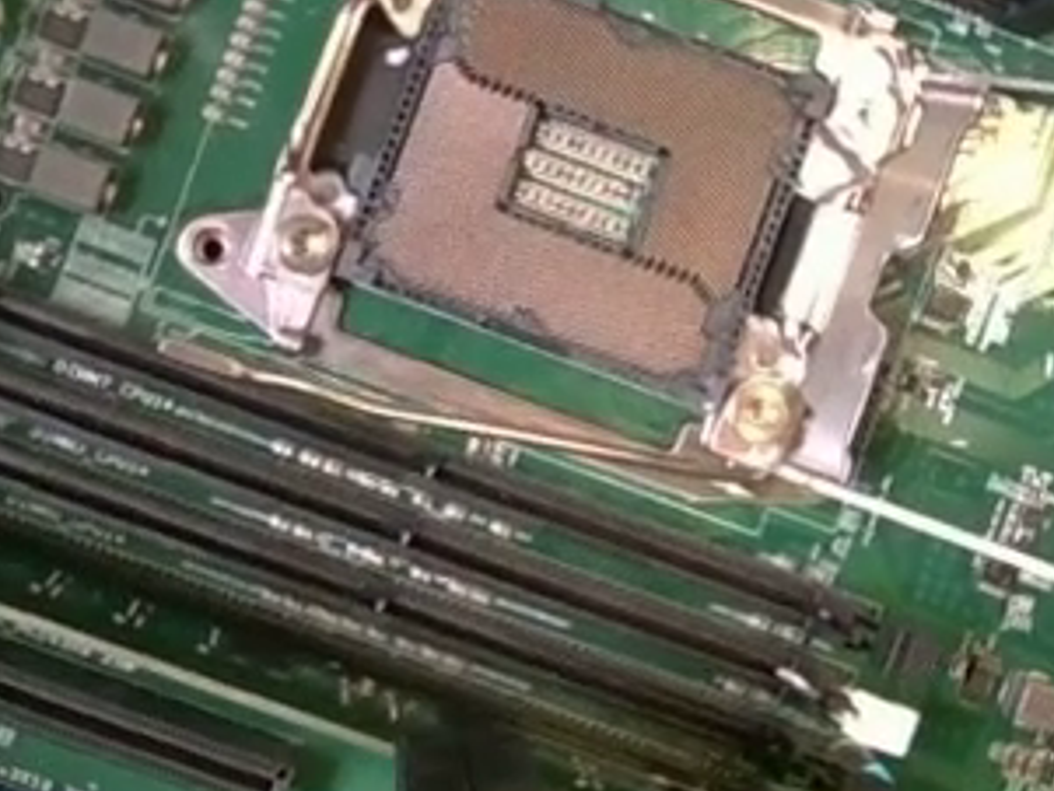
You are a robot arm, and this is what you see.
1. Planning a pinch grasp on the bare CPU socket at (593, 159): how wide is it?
Best guess: 5.7 centimetres.
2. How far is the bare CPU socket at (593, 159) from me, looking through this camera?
I'd estimate 20.3 centimetres.
